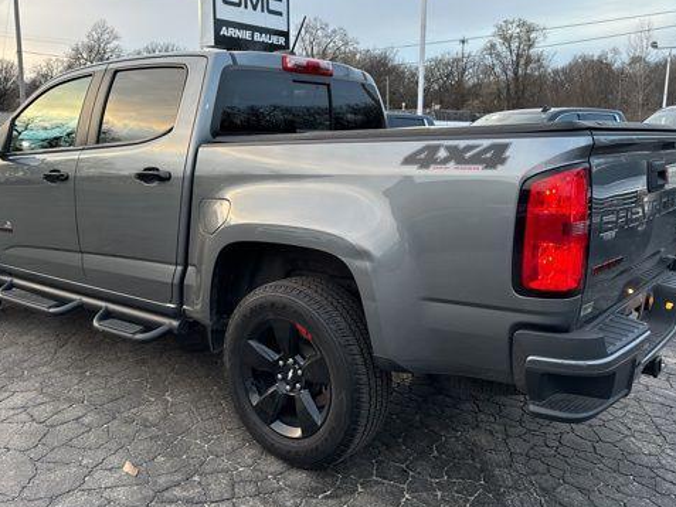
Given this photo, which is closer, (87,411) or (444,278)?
(444,278)

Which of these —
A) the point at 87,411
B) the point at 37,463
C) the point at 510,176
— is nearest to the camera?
the point at 510,176

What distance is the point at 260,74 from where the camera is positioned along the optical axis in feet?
11.3

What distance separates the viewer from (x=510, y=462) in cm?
304

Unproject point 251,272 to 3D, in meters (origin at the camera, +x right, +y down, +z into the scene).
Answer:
(-0.47, 0.10, 3.25)

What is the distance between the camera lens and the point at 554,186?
2121mm

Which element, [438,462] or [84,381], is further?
[84,381]

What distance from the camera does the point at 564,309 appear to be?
7.16 ft

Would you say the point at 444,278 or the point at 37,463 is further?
the point at 37,463

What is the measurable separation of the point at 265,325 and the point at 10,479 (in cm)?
135

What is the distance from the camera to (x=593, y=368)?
215 centimetres

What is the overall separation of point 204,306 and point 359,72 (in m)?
2.14

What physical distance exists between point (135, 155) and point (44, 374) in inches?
63.8

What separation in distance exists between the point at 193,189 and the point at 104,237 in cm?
80

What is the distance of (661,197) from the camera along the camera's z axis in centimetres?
286

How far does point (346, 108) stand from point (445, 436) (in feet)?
7.18

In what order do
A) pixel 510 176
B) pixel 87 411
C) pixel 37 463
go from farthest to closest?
pixel 87 411, pixel 37 463, pixel 510 176

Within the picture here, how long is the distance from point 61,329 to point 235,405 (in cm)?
234

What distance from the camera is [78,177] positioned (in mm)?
3602

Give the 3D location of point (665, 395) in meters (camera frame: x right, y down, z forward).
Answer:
(1.98, 0.86, 3.80)

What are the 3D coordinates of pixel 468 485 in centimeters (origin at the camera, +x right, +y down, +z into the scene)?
(59, 106, 284)

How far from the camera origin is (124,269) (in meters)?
3.48

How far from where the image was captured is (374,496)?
2.72m
